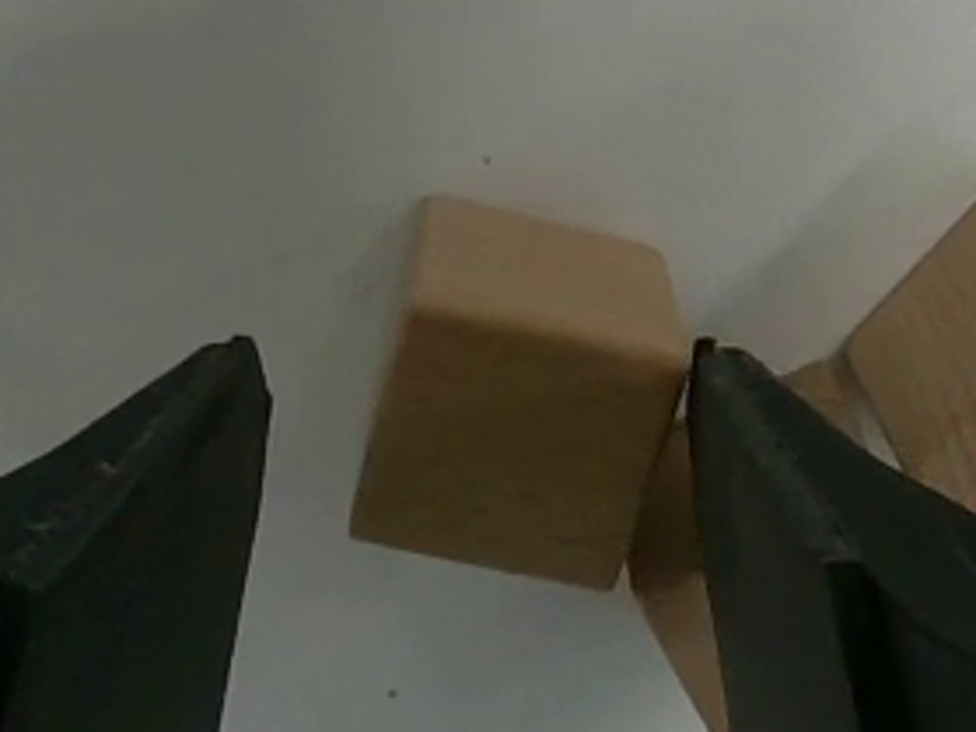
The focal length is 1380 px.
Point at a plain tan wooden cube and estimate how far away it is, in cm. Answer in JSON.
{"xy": [536, 373], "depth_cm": 13.5}
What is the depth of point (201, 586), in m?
0.127
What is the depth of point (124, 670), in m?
0.103
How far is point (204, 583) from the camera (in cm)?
12.7
